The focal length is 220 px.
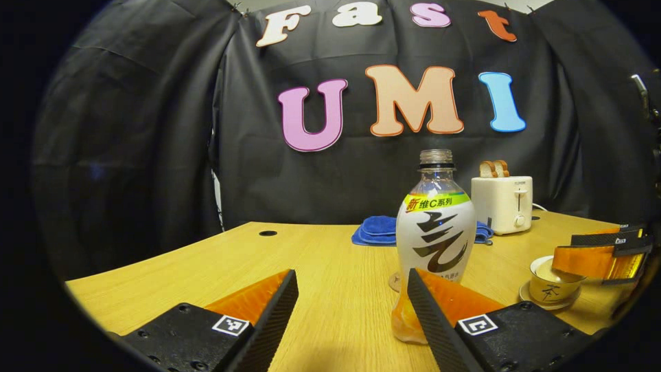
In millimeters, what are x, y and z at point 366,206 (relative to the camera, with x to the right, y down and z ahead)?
(126, 82, 754)

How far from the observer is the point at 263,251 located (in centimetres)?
47.8

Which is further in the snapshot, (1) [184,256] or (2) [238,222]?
(2) [238,222]

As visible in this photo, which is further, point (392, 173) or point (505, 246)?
point (392, 173)

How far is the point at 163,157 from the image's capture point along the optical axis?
24.44 inches

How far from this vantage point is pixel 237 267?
1.237 feet

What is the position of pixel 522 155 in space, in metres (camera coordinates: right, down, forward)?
(0.742, -0.127, 0.603)

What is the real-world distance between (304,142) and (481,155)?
0.66 m

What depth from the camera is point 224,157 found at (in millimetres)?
757

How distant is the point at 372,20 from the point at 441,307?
44.07 inches

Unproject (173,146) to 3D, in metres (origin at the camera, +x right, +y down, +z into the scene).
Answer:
(-0.582, -0.153, 0.643)

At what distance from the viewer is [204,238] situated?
719 mm

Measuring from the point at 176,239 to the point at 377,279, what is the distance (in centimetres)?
72.3

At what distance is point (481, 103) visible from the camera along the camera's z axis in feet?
2.11

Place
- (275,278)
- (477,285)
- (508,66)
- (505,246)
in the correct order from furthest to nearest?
1. (508,66)
2. (505,246)
3. (477,285)
4. (275,278)

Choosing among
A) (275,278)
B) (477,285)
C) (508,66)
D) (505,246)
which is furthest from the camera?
(508,66)

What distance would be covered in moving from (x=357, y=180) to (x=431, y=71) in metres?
0.55

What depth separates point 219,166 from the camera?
0.77 m

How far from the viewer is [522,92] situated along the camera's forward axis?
23.06 inches

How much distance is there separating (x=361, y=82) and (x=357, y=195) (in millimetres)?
477

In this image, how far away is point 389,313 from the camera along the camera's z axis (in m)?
0.22

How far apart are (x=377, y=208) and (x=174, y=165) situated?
75.8 centimetres

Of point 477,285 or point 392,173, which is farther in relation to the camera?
point 392,173
